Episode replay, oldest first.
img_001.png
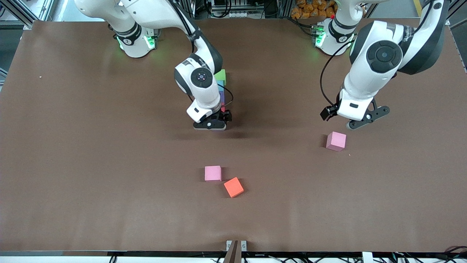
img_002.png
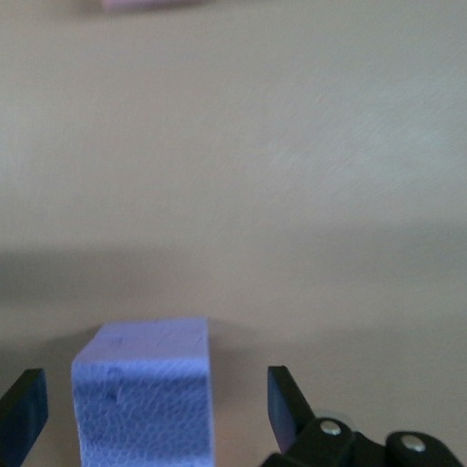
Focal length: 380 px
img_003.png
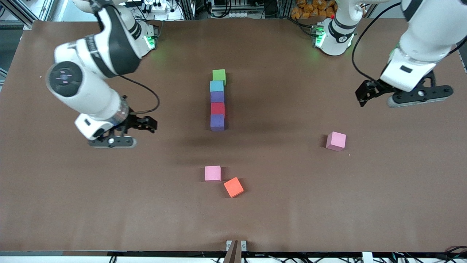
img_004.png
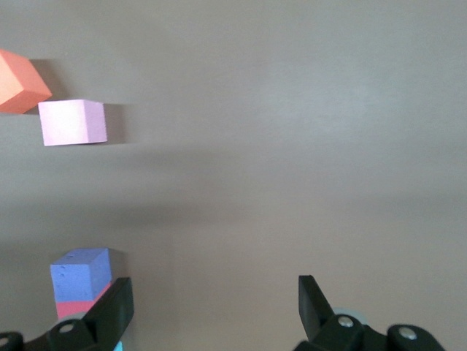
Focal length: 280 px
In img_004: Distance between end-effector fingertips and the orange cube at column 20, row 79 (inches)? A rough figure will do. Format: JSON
{"value_in": 16}
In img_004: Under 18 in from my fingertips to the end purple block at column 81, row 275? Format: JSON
{"value": true}
